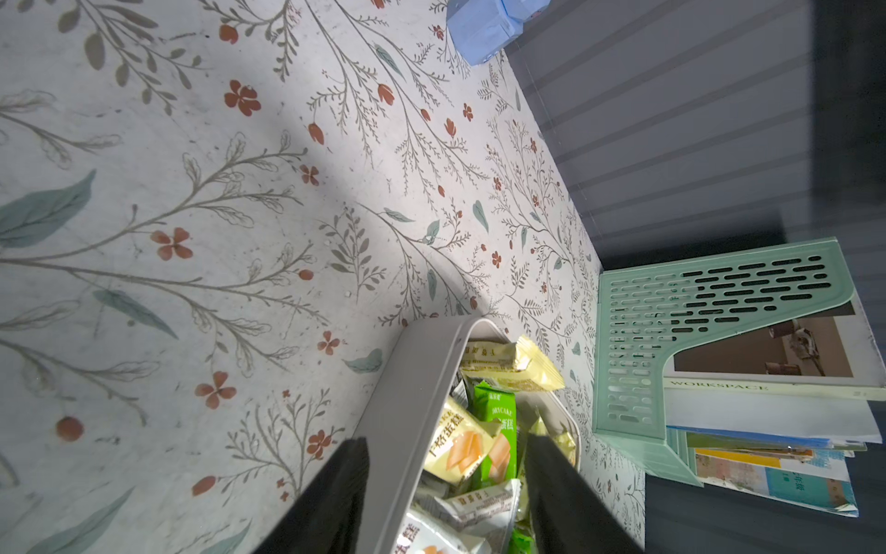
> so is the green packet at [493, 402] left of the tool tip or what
no
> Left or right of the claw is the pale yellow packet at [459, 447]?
right
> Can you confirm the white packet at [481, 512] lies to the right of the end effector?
yes
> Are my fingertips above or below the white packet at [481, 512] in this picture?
above
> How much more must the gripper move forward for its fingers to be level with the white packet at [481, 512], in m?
about 0.049 meters
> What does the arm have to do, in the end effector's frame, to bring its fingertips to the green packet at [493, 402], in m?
0.041 meters right; 0.104 meters down; 0.113 meters forward
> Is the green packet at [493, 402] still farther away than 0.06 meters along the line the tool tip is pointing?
yes
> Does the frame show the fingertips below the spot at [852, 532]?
no
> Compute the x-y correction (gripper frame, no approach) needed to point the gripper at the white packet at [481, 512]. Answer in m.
0.025 meters right; 0.123 meters down
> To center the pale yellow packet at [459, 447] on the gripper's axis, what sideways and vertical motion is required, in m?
0.012 meters right; 0.094 meters down
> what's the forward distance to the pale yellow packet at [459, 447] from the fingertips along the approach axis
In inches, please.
about 2.8 inches
